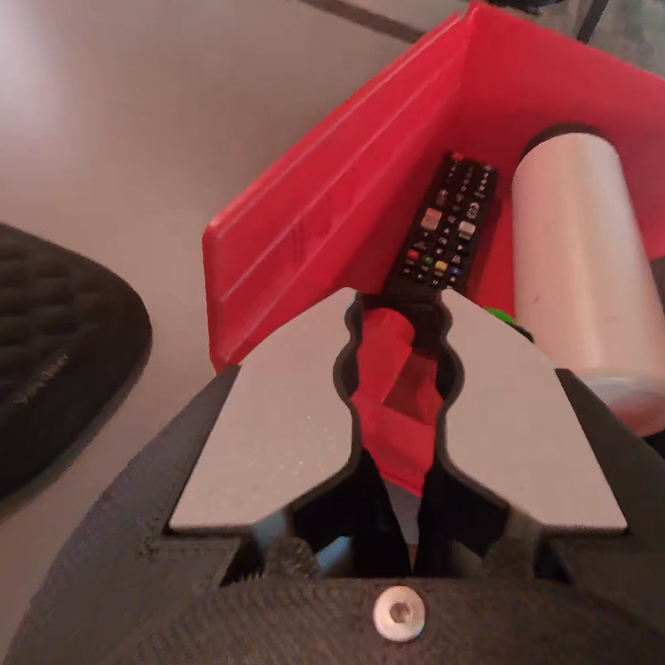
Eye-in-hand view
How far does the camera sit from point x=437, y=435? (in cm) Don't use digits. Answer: Eight centimetres
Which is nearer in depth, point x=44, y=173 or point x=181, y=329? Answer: Point x=181, y=329
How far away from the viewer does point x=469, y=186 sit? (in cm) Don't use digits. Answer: Twenty-nine centimetres
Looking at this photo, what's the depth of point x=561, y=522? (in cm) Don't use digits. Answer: Six centimetres
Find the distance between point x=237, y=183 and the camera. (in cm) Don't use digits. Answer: Thirty-one centimetres
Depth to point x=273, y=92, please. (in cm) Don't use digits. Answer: Thirty-seven centimetres
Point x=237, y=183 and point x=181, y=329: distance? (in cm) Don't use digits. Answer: Twelve centimetres
